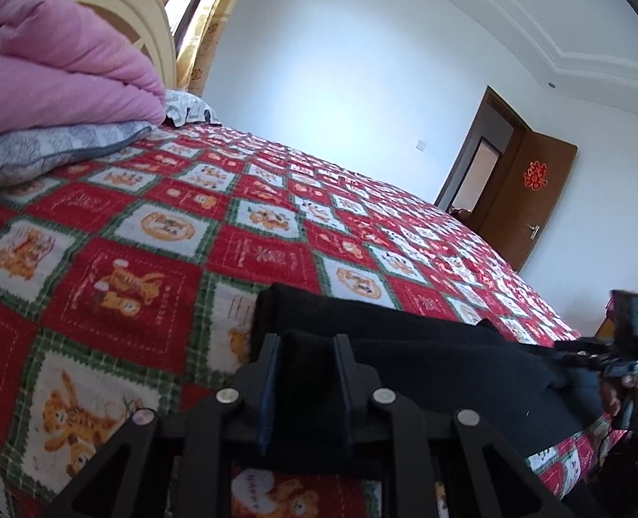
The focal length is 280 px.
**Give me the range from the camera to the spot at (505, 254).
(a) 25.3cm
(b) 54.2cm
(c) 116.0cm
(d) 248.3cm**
(d)

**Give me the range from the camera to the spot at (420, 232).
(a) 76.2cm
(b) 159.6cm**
(a)

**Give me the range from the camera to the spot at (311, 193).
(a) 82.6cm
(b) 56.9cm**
(b)

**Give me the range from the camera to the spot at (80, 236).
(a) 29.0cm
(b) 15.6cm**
(b)

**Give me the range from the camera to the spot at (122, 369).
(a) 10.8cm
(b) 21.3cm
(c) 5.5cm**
(a)

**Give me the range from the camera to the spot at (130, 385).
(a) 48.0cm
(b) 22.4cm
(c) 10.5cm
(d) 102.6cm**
(c)

